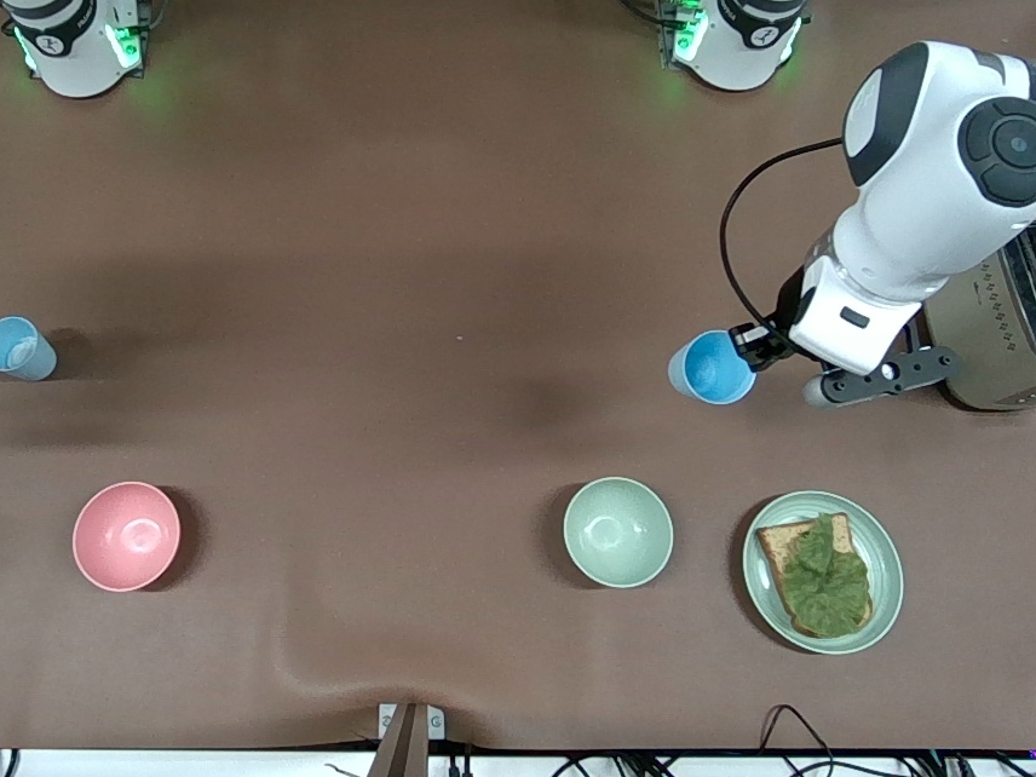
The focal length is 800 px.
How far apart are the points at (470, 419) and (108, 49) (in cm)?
79.8
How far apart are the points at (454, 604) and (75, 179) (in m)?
0.84
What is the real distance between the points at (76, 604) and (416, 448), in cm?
47.6
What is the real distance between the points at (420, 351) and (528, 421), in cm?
17.7
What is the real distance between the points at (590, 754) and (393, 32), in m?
1.08
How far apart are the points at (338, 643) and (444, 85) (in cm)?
83.9
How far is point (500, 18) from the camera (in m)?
1.30
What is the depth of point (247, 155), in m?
1.24
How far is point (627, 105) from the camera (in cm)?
125.8
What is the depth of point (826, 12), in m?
1.30
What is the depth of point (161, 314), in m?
1.15
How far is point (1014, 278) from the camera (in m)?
0.95
